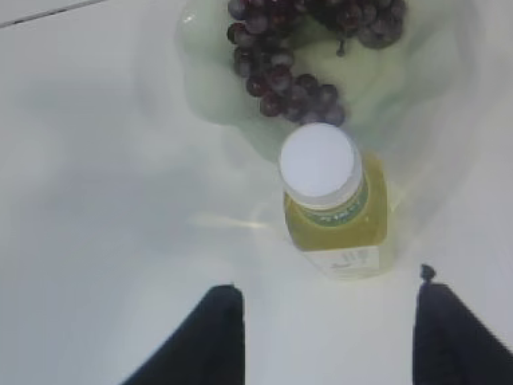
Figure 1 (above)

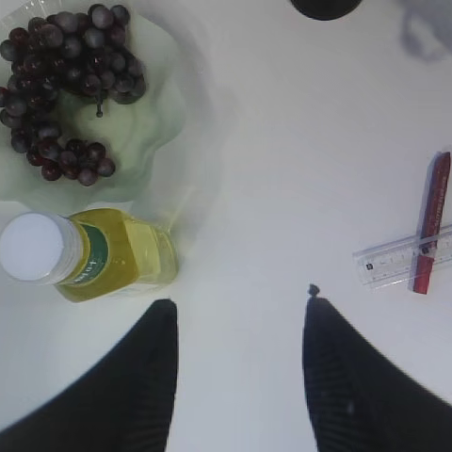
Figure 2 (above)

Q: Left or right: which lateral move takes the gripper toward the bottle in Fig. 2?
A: left
